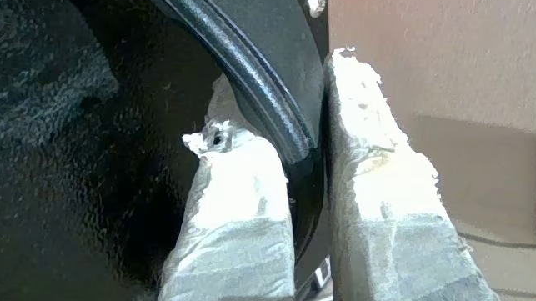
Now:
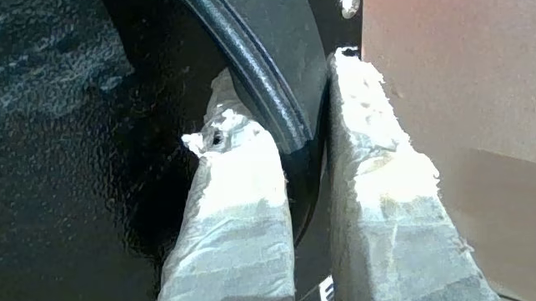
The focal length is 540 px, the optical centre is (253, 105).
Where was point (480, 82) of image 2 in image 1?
[407, 59]
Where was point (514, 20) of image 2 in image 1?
[424, 6]
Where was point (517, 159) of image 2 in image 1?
[451, 120]
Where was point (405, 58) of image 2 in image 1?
[340, 43]
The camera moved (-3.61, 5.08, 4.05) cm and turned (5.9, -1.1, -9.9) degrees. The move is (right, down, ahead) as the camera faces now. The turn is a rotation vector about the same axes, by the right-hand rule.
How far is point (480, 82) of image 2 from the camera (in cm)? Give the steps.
In image 1: (407, 59)
Lens distortion: small
Corrected for the turn = (407, 59) rotated by (-5.9, 1.1, 9.9) degrees = (419, 143)
Parallax in x = 419 − 480 = -61 px
Pixels from centre = 419 − 253 = 166 px
Depth = (focal length × move right − pixels from centre × move ahead) / parallax = (540 × (-3.61) − 166 × 4.05) / (-61) = (-1949.4 − 672.3) / (-61) = -2621.7 / (-61) = 43.0 cm
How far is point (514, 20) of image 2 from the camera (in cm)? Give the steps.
In image 1: (424, 6)
Lens distortion: small
Corrected for the turn = (424, 6) rotated by (-5.9, 1.1, 9.9) degrees = (443, 93)
Parallax in y = 93 − 20 = 73 px
Pixels from centre = 93 − 105 = -12 px
Depth = (focal length × move down − pixels from centre × move ahead) / parallax = (540 × 5.08 − (-12) × 4.05) / 73 = (2743.2 − (-48.6)) / 73 = 2791.8 / 73 = 38.2 cm
